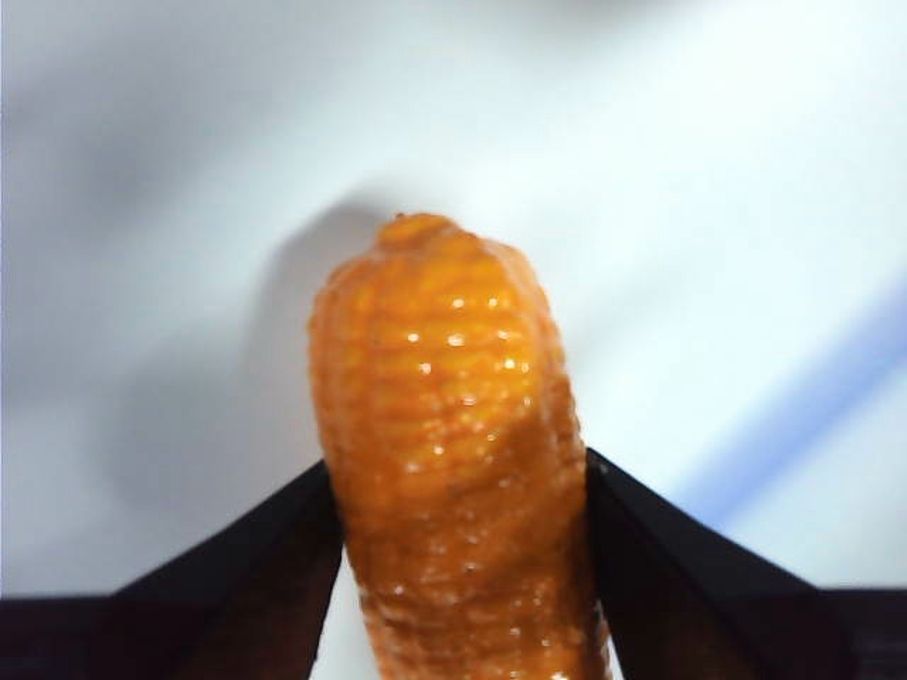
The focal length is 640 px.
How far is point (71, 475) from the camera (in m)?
0.153
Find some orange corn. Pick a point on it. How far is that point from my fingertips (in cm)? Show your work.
Where the fingertips would meet: at (463, 471), depth ≈ 13.3 cm
Orange corn: at (455, 454), depth ≈ 10.2 cm
Forward = object depth - fingertip depth = 10.2 - 13.3 = -3.1 cm
Right of the fingertips ≈ -0.1 cm
Down from the fingertips ≈ -0.9 cm
Total distance = √(forward² + right² + down²) = √((-3.1)² + (-0.1)² + (-0.9)²) = 3.2 cm
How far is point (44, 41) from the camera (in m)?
0.136
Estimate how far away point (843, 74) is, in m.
0.186
